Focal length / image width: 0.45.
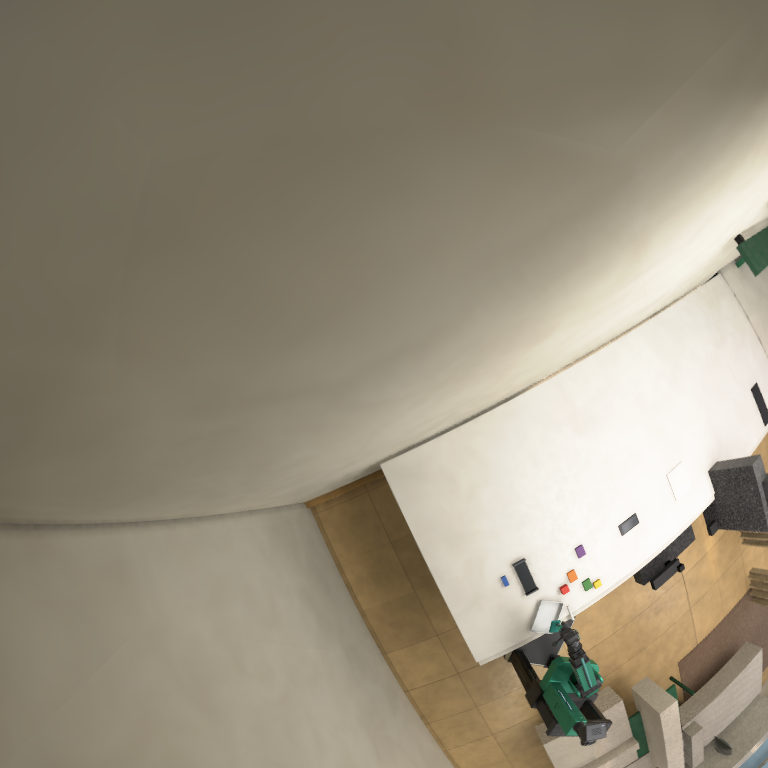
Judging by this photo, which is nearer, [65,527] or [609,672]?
[65,527]

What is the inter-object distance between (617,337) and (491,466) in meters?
1.485

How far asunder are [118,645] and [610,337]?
2882mm

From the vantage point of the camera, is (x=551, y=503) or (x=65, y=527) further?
(x=551, y=503)

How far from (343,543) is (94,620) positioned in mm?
2293

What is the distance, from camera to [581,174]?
30.8cm

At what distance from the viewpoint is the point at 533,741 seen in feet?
5.980

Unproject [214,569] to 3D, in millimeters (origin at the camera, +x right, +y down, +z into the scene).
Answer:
(-729, 798, 1199)

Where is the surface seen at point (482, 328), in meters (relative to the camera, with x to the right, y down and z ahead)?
(0.199, -0.112, 0.665)

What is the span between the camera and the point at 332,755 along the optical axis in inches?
36.88

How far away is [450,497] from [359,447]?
33.84 inches

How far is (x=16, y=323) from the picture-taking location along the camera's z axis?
0.156m

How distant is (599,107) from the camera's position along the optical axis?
0.210m

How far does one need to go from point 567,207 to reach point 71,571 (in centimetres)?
133.6

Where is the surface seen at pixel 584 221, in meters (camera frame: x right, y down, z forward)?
(0.304, -0.246, 0.417)

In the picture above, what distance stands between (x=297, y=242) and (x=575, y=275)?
1.953ft

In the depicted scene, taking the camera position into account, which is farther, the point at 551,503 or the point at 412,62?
the point at 551,503

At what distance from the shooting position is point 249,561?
1.492 meters

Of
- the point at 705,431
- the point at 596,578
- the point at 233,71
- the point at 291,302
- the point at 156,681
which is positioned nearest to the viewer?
the point at 233,71

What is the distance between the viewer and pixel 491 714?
6.620 ft

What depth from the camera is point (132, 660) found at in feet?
1.821

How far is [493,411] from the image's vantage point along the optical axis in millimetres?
1998

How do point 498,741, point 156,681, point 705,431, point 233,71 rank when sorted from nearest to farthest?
point 233,71, point 156,681, point 705,431, point 498,741
